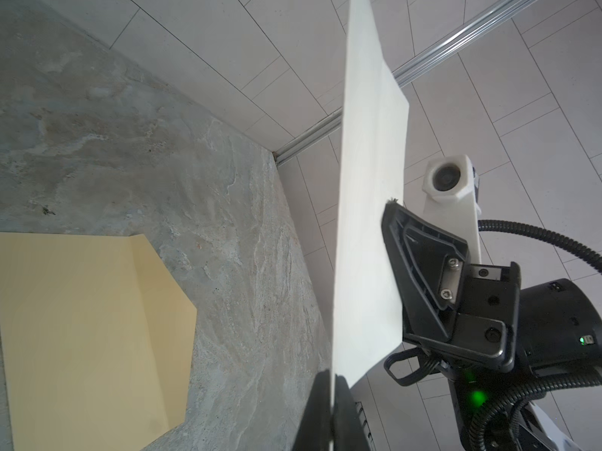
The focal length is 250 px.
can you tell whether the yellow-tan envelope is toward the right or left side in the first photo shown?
left
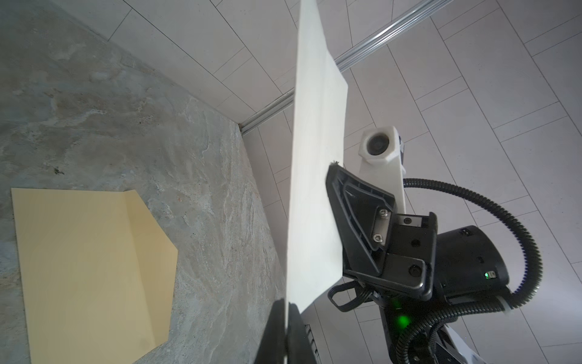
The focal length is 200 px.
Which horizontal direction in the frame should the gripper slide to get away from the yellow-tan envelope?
right
